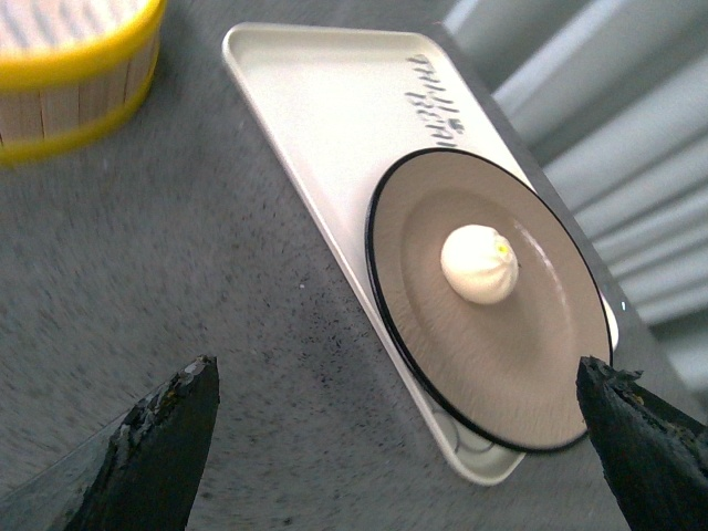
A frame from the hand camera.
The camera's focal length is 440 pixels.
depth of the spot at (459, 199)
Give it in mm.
357mm, roughly.
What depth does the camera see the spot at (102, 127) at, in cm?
Roughly 26cm.
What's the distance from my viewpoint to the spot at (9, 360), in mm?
The camera is 201mm from the spot at (9, 360).
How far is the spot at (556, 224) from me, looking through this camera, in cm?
About 39cm.
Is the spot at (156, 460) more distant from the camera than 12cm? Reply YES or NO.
NO
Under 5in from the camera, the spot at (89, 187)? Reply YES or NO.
NO
